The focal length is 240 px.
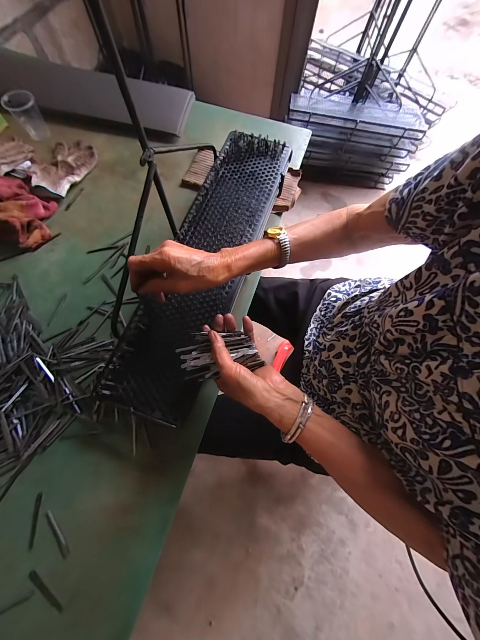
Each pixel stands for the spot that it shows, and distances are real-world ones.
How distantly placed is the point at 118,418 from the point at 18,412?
0.15 meters

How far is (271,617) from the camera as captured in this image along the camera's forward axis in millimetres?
745

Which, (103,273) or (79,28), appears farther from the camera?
(79,28)

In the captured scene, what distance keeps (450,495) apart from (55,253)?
27.76 inches

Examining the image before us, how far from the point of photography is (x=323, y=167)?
131.8 centimetres

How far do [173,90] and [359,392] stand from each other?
0.87 metres

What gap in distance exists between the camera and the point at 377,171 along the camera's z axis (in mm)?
1309

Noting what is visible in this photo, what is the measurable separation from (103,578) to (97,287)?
0.45 meters

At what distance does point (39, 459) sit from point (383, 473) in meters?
0.49

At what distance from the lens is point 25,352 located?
42.5 cm

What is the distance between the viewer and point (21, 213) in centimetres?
50.7

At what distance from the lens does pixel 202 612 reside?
0.74 meters

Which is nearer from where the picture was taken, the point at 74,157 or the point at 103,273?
the point at 103,273

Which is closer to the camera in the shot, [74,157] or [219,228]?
[219,228]

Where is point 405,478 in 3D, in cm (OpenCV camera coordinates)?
(18.0, 17.3, 26.3)

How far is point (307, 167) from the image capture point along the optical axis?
131.7 centimetres

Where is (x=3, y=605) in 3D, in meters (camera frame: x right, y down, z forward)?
(-0.305, 0.368, 0.311)

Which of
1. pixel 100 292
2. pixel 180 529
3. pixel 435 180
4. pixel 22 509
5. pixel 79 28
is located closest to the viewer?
pixel 435 180

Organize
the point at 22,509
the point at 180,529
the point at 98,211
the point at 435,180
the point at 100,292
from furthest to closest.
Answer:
1. the point at 180,529
2. the point at 98,211
3. the point at 100,292
4. the point at 22,509
5. the point at 435,180

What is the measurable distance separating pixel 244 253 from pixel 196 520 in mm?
905

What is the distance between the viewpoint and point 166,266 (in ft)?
1.00

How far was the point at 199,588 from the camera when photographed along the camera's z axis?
75.8cm

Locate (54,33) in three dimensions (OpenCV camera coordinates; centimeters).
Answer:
(-77.9, -120.1, 101.3)
